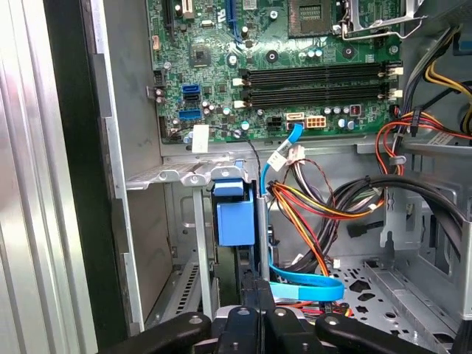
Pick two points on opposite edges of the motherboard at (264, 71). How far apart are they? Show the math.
Real size ≈ 23.8 cm
Edge pixels: (153, 71), (401, 71)
Size in the image = 401 − 153 = 248 px
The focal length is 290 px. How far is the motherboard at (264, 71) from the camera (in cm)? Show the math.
Depth = focal length × real size / size in the image = 290 × 23.8 / 248 = 27.8 cm
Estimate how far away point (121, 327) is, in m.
0.168
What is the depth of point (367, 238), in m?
0.333
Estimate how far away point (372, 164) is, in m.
0.315
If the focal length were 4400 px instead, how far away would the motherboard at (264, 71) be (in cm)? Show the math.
Depth = focal length × real size / size in the image = 4400 × 23.8 / 248 = 422.3 cm
